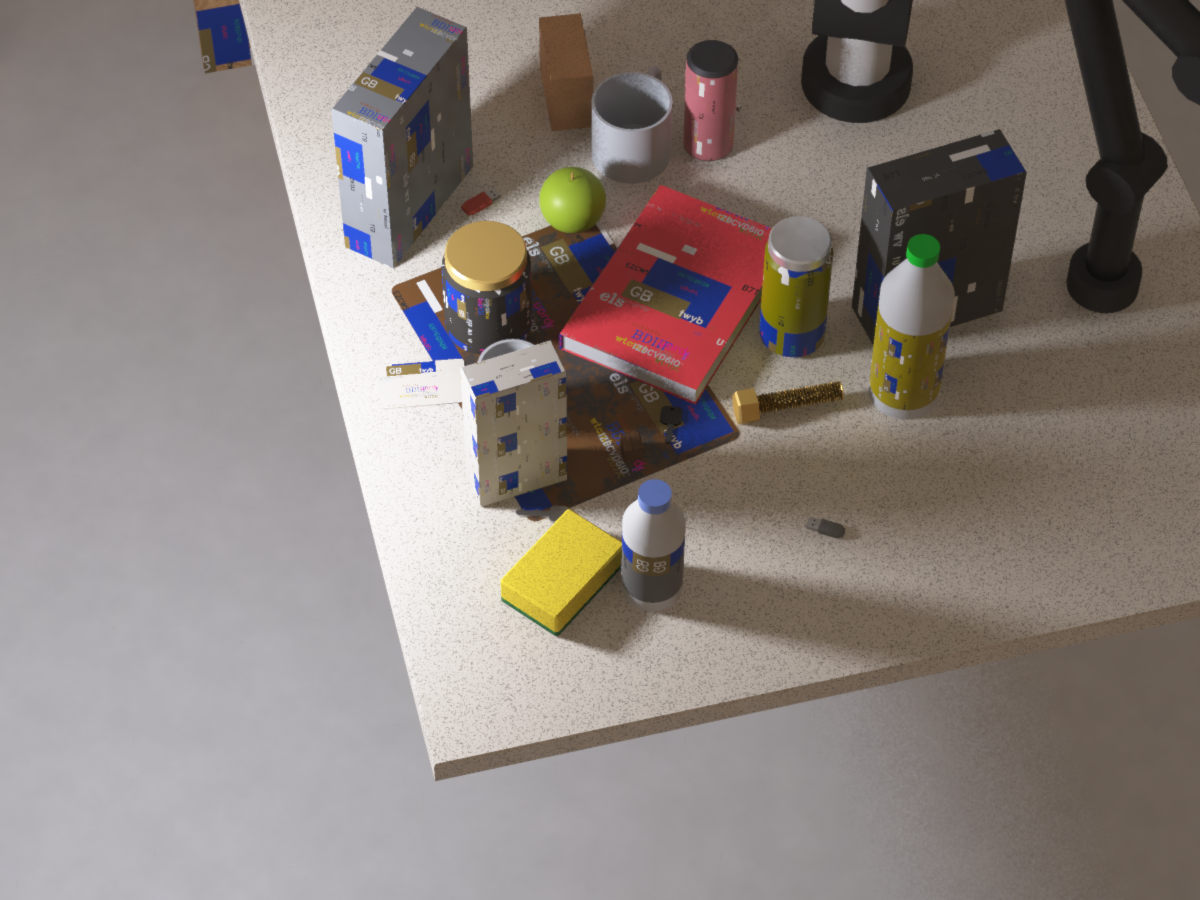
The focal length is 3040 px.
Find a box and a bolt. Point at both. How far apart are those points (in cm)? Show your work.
Box: at (949, 210), depth ≈ 289.5 cm
Bolt: at (782, 400), depth ≈ 296.8 cm
Gap in the image plane ≈ 23.7 cm
Depth gap = 296.8 - 289.5 = 7.3 cm
Straight-line distance = sqrt(gap in the image plane^2 + depth gap^2) = sqrt(23.7^2 + 7.3^2) = 24.8 cm
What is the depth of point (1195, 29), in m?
2.738
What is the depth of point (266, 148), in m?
4.222
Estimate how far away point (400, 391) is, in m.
2.999
